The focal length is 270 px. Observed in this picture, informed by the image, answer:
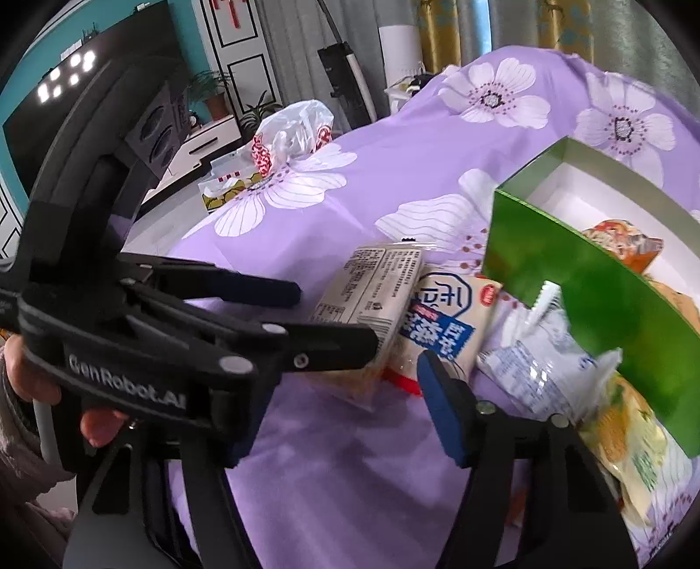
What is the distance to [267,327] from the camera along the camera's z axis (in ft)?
0.264

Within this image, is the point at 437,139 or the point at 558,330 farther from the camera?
the point at 437,139

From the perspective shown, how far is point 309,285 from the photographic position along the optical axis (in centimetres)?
19.2

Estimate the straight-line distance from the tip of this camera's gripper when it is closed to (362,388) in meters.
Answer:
0.017

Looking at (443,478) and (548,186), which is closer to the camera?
(443,478)

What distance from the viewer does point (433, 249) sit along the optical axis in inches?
7.74

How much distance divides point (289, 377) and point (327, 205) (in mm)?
171

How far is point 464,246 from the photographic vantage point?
0.195m

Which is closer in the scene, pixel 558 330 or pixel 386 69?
pixel 558 330

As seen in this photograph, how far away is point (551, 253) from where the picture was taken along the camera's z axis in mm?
117

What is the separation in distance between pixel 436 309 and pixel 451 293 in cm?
1.5

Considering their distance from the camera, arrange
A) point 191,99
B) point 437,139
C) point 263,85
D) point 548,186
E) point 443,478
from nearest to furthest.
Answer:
point 443,478 < point 548,186 < point 437,139 < point 191,99 < point 263,85

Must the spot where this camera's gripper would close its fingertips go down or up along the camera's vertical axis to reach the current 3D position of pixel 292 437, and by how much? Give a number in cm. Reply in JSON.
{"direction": "down", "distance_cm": 4.3}

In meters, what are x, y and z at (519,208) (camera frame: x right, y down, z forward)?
(0.091, -0.042, 0.121)

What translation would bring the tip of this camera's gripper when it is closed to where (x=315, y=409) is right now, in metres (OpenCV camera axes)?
(-0.020, 0.029, 0.002)

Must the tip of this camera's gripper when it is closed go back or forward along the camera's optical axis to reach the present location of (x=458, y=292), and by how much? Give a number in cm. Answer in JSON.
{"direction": "forward", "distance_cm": 2.5}

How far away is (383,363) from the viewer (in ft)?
0.400

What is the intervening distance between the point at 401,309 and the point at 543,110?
535 millimetres

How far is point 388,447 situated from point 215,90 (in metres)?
2.270

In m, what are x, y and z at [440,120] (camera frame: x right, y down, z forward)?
(0.153, -0.285, 0.382)

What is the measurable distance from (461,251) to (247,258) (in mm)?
178

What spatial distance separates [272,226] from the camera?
0.249 meters

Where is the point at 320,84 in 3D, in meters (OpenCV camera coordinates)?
(-0.208, -1.330, 1.406)

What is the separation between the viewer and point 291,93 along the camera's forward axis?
1699mm

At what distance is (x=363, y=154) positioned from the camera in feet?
1.056

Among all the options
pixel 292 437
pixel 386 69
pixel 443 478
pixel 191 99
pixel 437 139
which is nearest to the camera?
pixel 443 478

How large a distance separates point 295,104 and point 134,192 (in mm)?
702
